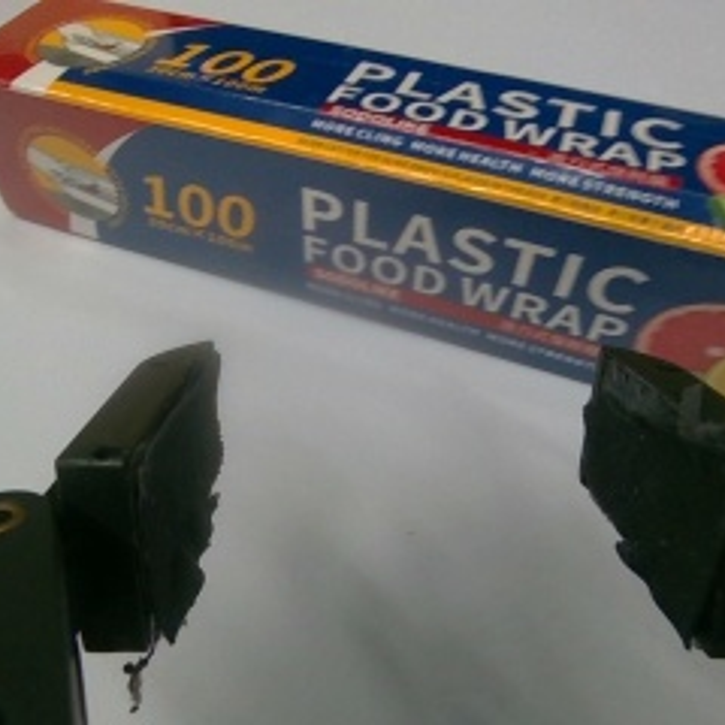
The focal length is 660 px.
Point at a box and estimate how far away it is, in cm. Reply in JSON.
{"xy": [539, 222], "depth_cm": 14.8}
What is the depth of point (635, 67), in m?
0.278
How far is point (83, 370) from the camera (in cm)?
18.9
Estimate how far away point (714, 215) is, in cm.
13.9
